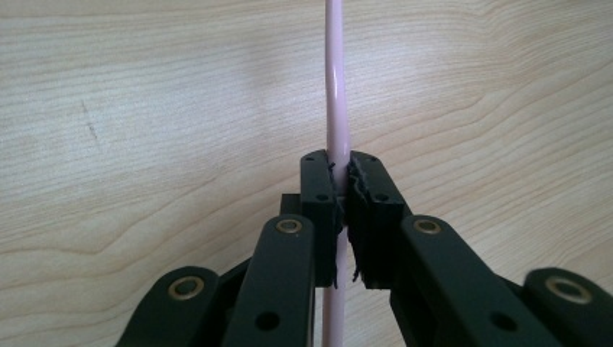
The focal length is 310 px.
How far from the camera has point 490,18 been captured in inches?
7.47

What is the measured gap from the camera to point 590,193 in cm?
20.8

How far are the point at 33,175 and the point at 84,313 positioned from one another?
60 millimetres

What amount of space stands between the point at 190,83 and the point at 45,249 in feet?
0.298

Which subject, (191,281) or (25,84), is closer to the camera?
(191,281)

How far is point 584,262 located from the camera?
0.670 ft

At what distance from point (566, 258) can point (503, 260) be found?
0.050 m

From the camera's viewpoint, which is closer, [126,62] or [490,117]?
[126,62]

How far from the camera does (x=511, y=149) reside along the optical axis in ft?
0.627

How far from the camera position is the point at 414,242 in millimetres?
68

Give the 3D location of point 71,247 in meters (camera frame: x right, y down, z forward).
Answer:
(-0.097, 0.031, 0.129)

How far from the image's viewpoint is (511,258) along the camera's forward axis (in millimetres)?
188

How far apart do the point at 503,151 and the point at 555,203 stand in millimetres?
52

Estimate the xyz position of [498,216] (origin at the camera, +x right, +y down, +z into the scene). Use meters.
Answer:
(0.115, 0.025, 0.187)

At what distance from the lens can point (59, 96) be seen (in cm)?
12.9

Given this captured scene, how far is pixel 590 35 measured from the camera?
0.696ft

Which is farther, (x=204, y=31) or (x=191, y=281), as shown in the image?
(x=204, y=31)

